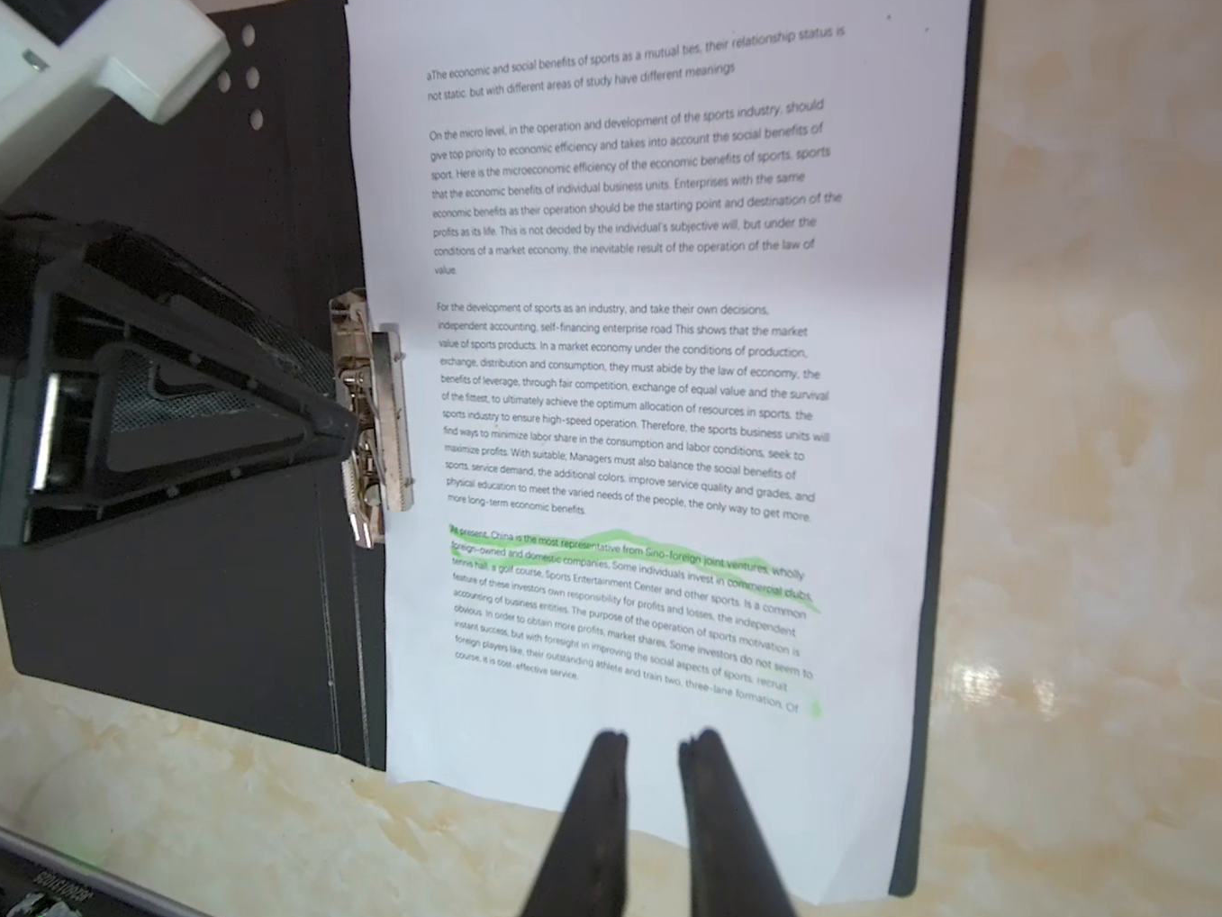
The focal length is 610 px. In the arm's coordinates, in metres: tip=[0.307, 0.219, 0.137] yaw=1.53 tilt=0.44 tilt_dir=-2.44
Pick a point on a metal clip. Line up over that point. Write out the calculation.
Metal clip: pixel (366, 349)
Going straight down, the gripper lands at: (755, 518)
Gap right in the image ≈ -0.156 m
Gap up in the image ≈ 0.054 m
Image right, in the arm's axes = (cos(yaw), sin(yaw)) = (cos(1.53), sin(1.53)) = (0.041, 0.999)
Image up, in the arm's axes = (-sin(yaw), cos(yaw)) = (-0.999, 0.041)
Move = gap right × image right + gap up × image up = -0.156 × (0.041, 0.999) + 0.054 × (-0.999, 0.041) = (-0.060, -0.154) m
Target = tip + move = (0.307, 0.219) + (-0.060, -0.154) = (0.247, 0.065) m
Length of the move = √((-0.060)² + (-0.154)²) = 0.165 m
Lined up before the move (within 0.02 m)? 0.165 ≥ 0.02, so no
